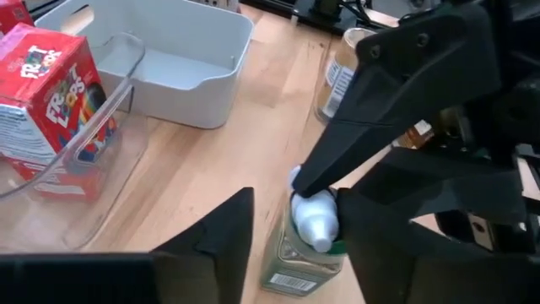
<question>Along the gripper's pointing axis, does a displacement of 2 centimeters leave the fingertips short of the plane level with the spice jar?</question>
<answer>yep</answer>
<question>Is the white cap @ (314, 221) supposed to come closer to the camera or go farther from the camera to get to the spice jar?</question>
<answer>farther</answer>
<question>If the goal is to close the gap to the spice jar, should the gripper travel up or down in the image?</question>
<answer>down</answer>
